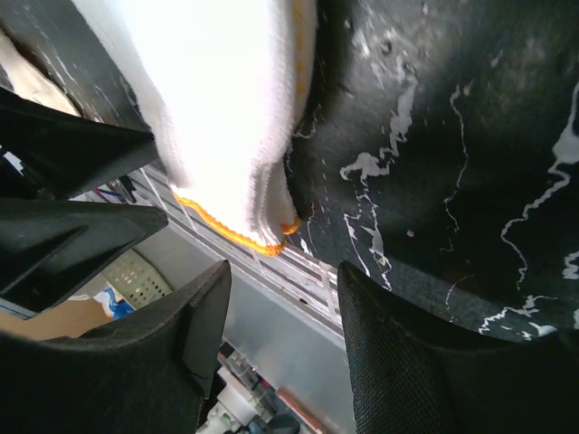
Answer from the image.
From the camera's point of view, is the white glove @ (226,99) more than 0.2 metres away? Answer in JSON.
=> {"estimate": false}
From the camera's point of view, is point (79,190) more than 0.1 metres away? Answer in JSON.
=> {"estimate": true}
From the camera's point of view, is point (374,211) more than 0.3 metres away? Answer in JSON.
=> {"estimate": false}
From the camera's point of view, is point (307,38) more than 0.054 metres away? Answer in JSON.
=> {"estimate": true}
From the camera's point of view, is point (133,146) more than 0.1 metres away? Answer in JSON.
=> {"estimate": true}
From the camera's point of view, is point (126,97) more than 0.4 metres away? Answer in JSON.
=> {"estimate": false}
